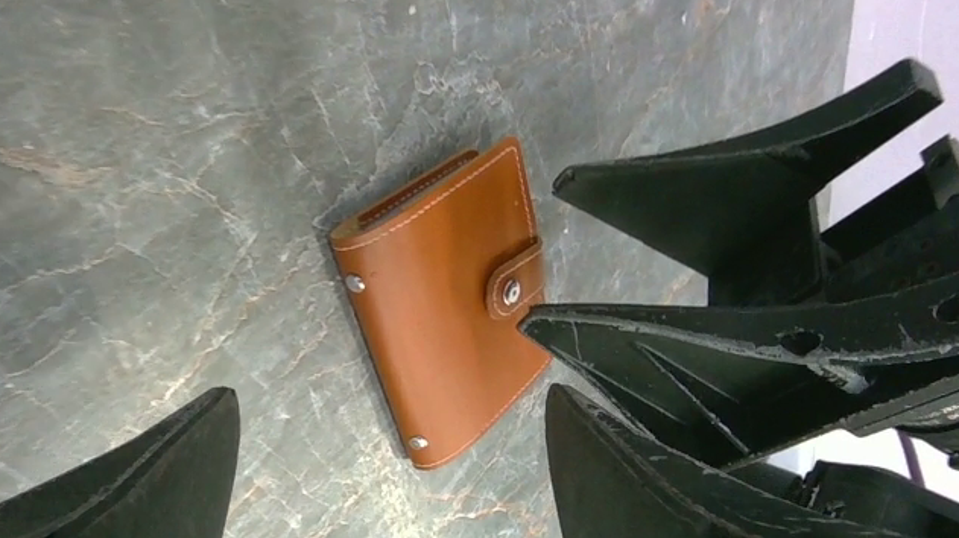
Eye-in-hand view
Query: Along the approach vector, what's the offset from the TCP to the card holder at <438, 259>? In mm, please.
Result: ~73 mm.
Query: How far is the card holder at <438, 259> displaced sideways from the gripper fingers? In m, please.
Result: 0.016 m right.
